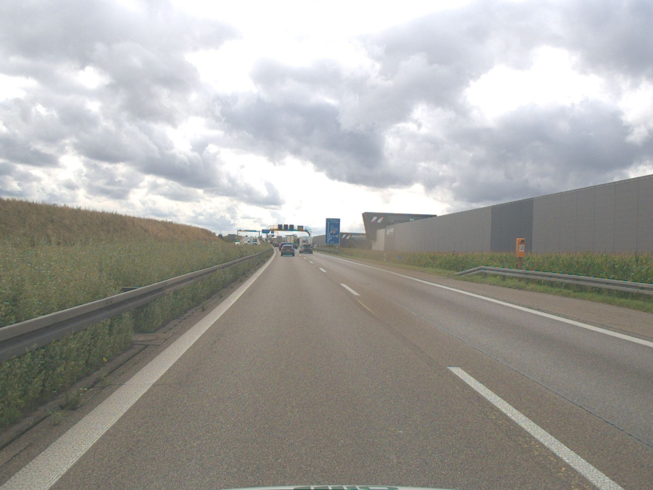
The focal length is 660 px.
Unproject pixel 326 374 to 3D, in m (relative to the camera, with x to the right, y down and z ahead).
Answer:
(-0.01, 1.47, 7.87)

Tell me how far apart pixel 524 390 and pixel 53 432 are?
15.4ft

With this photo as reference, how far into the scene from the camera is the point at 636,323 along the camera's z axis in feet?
46.8

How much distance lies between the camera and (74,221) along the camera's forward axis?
78.5 meters

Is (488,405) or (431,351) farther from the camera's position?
(431,351)

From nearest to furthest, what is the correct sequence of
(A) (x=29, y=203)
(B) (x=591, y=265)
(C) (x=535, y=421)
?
(C) (x=535, y=421), (B) (x=591, y=265), (A) (x=29, y=203)

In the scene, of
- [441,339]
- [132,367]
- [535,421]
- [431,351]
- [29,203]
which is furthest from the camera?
[29,203]

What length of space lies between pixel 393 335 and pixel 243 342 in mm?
2596

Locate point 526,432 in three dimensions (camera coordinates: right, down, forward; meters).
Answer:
(1.66, 1.48, 5.52)

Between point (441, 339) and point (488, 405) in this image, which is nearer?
point (488, 405)

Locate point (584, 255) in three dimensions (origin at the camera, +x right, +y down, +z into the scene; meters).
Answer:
(12.17, 0.47, 31.38)

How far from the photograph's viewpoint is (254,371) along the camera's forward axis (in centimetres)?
784

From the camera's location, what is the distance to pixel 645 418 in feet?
20.0

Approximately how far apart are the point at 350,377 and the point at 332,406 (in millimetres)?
1414

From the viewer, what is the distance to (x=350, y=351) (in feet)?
31.4

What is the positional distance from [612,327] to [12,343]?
1110 cm

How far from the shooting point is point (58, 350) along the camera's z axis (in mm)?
6675

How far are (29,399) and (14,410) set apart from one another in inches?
14.0

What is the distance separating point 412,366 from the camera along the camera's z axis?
8.27 m

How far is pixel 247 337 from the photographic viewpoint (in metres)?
10.9

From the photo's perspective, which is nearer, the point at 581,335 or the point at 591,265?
the point at 581,335

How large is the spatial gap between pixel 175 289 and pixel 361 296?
23.6 ft

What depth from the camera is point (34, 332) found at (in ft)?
20.5
